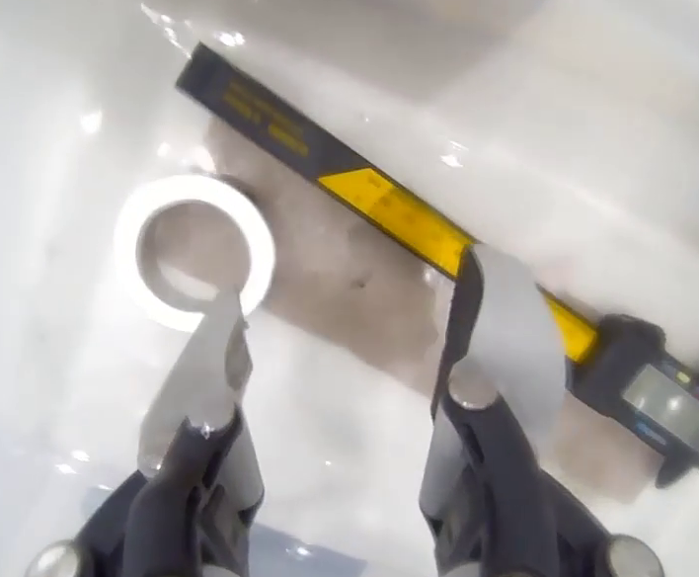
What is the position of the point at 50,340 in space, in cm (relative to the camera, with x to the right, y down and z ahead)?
(-10.9, 1.9, 17.1)

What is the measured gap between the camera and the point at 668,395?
0.16 meters

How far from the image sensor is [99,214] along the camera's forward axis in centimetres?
16.1

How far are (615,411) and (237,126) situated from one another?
0.524ft

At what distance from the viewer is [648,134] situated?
0.16 meters

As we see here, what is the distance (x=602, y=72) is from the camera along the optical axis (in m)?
0.15

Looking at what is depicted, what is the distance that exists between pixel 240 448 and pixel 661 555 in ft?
0.71

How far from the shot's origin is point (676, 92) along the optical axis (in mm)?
157

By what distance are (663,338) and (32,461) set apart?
243mm

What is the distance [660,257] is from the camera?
16.9 centimetres

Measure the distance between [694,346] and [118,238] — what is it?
0.21 m

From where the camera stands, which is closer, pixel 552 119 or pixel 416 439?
pixel 552 119

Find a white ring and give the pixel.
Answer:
(195,251)

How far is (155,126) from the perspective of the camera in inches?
6.08

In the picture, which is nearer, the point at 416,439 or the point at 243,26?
the point at 243,26

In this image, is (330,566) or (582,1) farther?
(330,566)

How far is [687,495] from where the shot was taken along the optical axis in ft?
0.64

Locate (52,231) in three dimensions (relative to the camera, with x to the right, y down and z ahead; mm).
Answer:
(-102, -19, 162)
